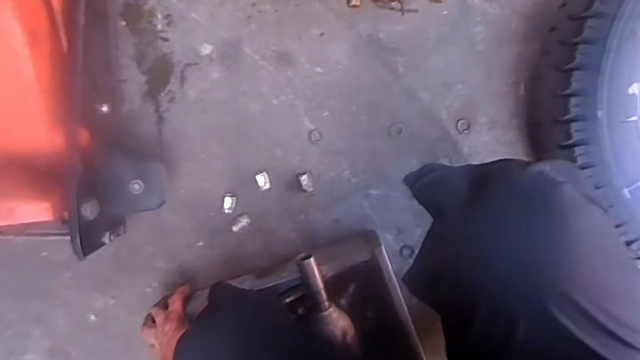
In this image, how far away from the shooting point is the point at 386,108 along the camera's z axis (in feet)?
2.096

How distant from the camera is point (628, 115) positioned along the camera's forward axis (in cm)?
52.8

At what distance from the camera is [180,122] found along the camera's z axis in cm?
62.5

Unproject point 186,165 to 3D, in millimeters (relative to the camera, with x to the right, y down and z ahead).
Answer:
(-197, -21, 642)

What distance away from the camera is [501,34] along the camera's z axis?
61.8 centimetres

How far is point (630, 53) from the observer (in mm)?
517

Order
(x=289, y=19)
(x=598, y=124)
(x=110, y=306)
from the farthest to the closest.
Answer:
1. (x=110, y=306)
2. (x=289, y=19)
3. (x=598, y=124)

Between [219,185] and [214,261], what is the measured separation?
0.119 metres

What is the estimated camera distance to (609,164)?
52.9 centimetres

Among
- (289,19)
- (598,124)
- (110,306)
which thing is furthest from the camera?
(110,306)

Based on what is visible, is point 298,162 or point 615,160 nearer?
point 615,160

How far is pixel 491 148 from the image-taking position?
0.643 meters

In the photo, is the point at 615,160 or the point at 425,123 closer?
the point at 615,160

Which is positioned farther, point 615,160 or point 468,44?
point 468,44

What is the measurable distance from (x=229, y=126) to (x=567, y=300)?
47.6cm

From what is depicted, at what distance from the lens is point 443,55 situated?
61.8cm

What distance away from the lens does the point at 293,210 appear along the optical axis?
0.650 m

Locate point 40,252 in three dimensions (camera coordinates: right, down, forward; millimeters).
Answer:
(-464, 120, 713)

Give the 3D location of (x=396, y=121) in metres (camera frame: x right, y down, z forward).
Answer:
(0.111, -0.084, 0.638)

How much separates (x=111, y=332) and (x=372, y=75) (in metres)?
0.574

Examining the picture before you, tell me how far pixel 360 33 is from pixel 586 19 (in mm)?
272

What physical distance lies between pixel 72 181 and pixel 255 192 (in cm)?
24.3

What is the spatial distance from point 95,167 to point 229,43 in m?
0.244
